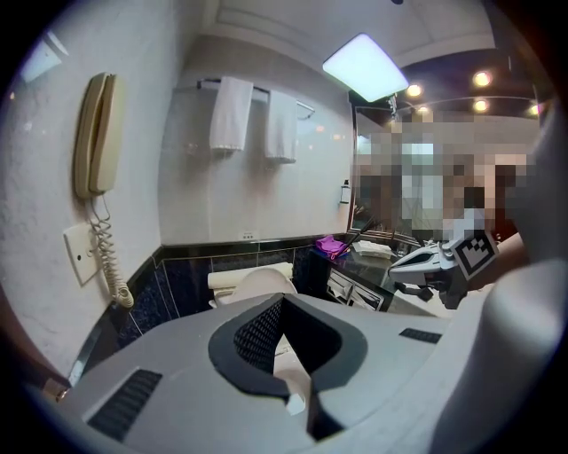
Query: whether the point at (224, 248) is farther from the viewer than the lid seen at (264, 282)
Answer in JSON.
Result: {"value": true}
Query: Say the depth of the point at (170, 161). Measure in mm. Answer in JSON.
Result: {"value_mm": 434}
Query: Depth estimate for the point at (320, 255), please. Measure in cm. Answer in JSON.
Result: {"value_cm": 77.9}
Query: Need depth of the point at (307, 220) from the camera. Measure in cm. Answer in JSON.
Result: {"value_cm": 80.0}
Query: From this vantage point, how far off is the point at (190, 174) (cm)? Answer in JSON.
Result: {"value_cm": 48.2}
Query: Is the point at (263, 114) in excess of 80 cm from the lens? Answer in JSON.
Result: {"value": false}
